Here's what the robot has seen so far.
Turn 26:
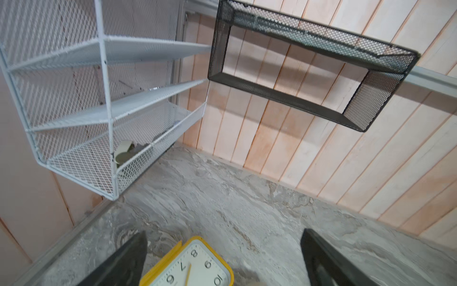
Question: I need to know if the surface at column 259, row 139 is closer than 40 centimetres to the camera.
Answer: no

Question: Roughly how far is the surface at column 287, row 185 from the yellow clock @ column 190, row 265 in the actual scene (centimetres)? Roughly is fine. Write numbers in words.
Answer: thirty-eight centimetres

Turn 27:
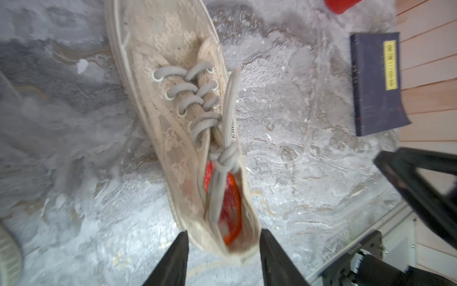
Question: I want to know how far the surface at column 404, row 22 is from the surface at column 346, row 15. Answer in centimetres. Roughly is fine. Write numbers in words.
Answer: twenty-seven centimetres

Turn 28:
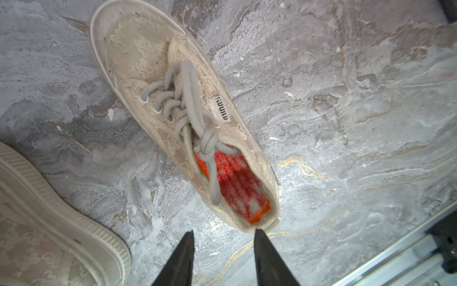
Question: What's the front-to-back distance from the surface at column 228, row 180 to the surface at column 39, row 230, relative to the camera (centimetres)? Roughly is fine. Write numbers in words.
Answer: two centimetres

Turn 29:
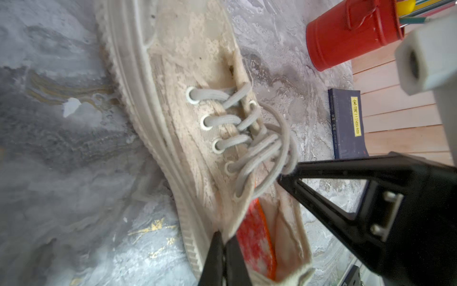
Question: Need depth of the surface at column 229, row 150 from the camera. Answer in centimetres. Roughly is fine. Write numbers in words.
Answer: eleven centimetres

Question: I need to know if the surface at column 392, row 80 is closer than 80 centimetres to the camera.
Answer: yes

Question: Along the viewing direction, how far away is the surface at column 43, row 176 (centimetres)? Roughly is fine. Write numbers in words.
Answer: nine centimetres

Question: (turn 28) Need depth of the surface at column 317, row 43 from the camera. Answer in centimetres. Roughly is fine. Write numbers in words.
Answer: twenty centimetres

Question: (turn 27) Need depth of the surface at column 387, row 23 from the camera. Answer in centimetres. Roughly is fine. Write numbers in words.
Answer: thirty-five centimetres

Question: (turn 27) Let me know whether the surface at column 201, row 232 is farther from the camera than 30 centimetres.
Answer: no

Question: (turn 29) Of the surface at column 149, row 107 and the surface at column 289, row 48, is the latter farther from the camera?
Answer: yes

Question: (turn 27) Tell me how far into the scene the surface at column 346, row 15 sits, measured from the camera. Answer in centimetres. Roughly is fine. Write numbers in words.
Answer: twenty-nine centimetres

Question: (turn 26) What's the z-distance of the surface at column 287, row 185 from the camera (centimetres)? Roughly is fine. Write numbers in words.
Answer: fifty-three centimetres

